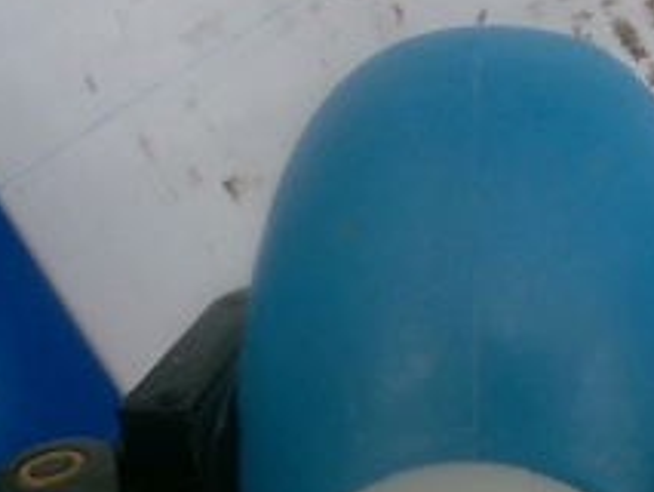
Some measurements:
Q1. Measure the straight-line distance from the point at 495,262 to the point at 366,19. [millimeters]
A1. 157 millimeters

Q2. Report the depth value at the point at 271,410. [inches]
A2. 3.1 inches

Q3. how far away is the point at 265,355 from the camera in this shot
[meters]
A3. 0.081 meters

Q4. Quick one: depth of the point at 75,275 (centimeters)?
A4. 25.8 centimeters

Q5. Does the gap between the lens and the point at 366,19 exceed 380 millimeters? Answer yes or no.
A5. no

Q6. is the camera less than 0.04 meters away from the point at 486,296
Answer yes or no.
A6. no

